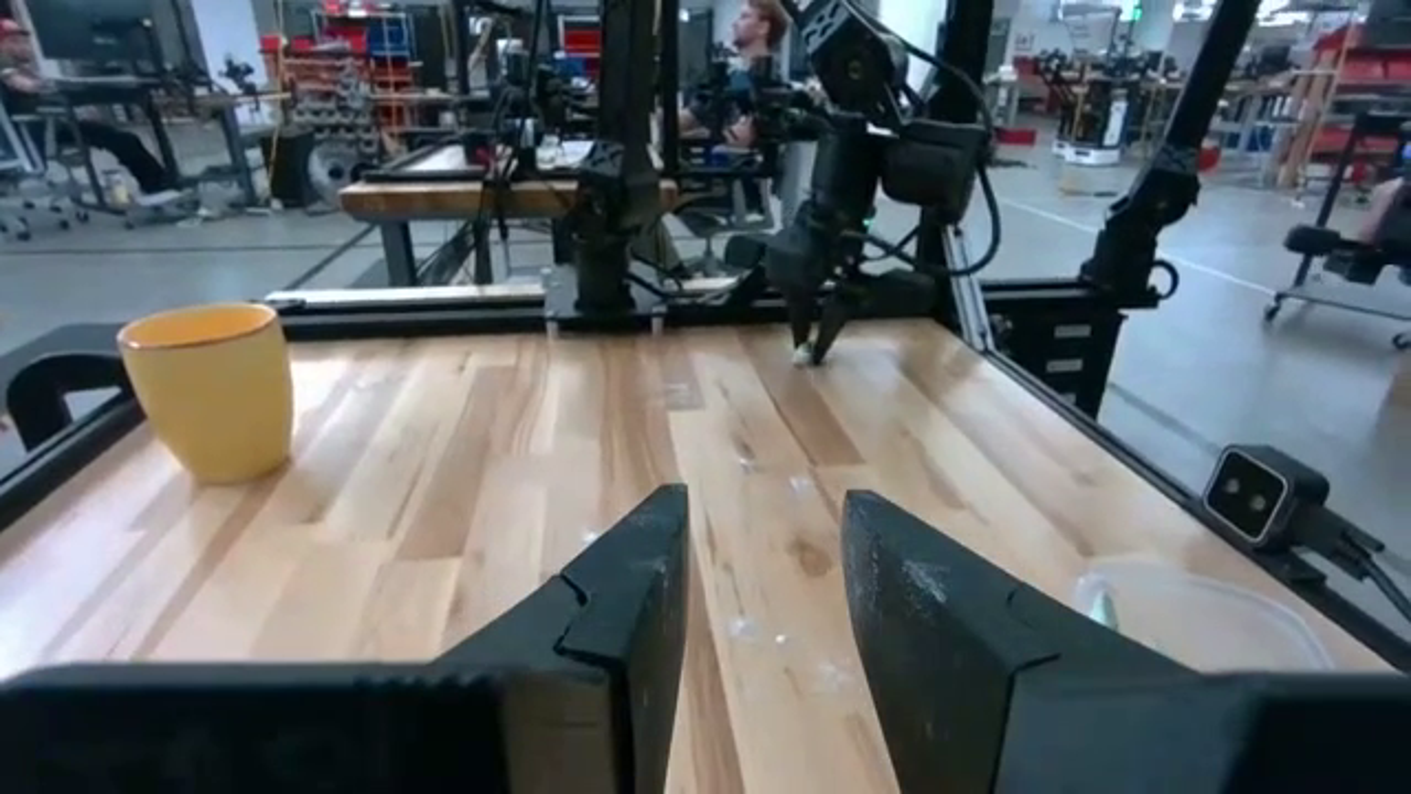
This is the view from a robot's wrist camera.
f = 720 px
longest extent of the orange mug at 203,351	12.1 cm
